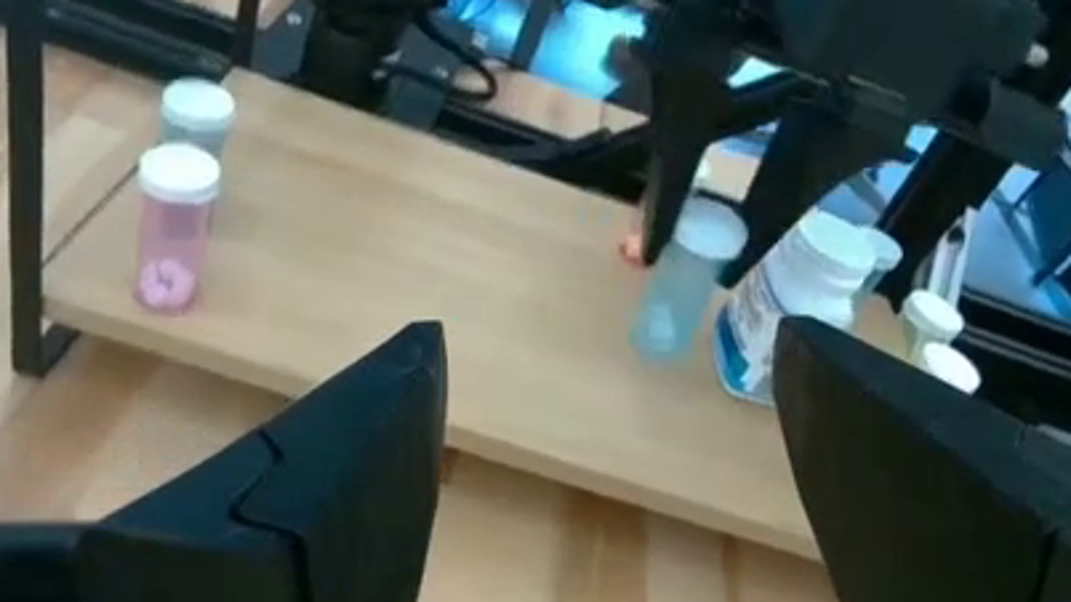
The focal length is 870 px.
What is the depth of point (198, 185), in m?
0.295
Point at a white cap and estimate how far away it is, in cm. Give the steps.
Position in the image: (177, 169)
Edges: (139, 174), (219, 174)
Apparent size = 219 - 139 = 80 px
Real size ≈ 2.6 cm
Distance from the camera = focal length · real size / apparent size = 870 · 2.6 / 80 = 28.3 cm
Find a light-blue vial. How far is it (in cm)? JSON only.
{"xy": [710, 238], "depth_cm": 29.9}
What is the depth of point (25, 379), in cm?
33.3
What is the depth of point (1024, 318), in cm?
59.2
